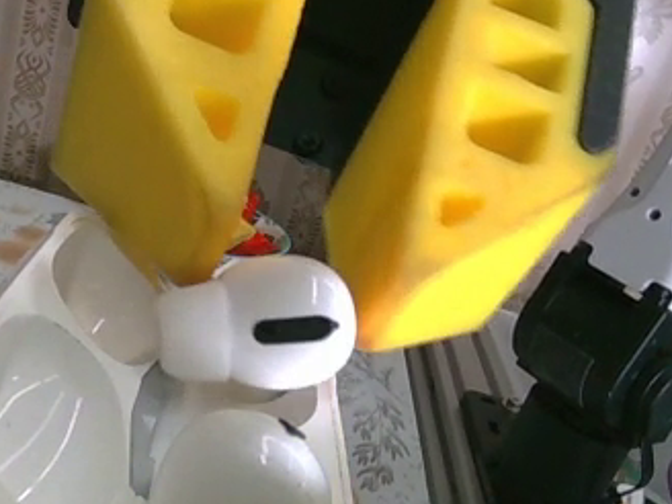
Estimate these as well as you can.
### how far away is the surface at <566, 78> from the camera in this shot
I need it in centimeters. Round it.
11cm.

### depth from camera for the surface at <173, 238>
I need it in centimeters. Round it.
9cm.

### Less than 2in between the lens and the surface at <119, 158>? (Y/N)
N.

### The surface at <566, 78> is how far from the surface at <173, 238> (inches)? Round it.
2in.

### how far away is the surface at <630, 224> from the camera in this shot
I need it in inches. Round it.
17in.

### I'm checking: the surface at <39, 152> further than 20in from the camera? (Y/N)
Y.

